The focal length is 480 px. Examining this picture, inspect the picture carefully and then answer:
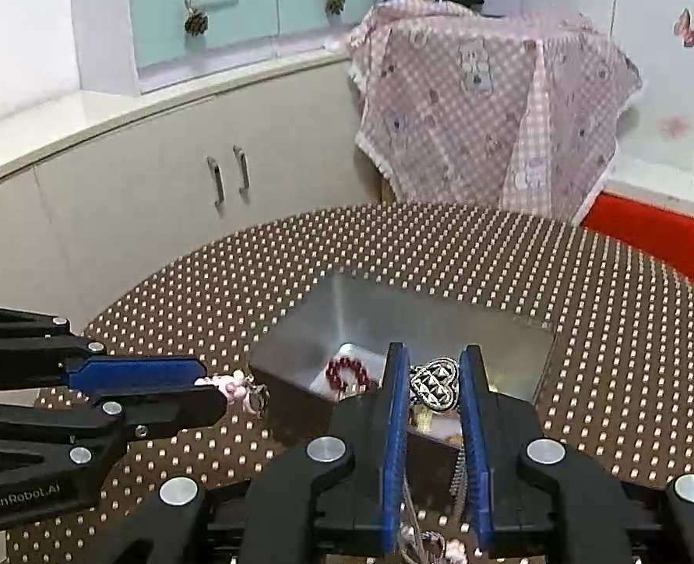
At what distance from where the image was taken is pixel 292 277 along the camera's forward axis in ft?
1.374

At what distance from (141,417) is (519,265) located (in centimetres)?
34.5

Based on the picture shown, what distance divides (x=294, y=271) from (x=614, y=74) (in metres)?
1.223

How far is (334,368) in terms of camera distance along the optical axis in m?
0.320

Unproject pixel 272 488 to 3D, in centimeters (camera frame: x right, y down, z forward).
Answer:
(-1.2, 3.2, 6.9)

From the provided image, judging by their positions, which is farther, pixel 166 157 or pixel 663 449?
pixel 166 157

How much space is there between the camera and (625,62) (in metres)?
1.165

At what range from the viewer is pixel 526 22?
45.71 inches

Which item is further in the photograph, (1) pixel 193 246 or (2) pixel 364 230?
(1) pixel 193 246

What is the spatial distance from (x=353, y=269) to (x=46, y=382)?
290 millimetres

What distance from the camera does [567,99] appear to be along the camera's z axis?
1.011 meters

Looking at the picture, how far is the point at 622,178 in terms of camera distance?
126.8 cm

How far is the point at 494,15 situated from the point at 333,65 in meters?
0.768

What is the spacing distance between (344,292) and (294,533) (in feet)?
0.822

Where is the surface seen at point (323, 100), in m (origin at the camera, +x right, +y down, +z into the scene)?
(-0.064, -0.419, 1.071)

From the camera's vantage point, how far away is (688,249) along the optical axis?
45.10 inches

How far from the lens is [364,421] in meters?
0.089

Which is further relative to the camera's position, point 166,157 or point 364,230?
point 166,157

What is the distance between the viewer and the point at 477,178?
3.510ft

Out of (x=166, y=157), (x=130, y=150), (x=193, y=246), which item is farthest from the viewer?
(x=193, y=246)

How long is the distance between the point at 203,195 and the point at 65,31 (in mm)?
624

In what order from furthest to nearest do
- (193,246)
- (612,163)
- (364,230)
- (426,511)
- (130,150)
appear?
(612,163) > (193,246) > (130,150) > (364,230) > (426,511)

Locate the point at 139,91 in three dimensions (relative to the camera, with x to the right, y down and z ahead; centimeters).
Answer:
(-42.2, -35.6, 83.0)
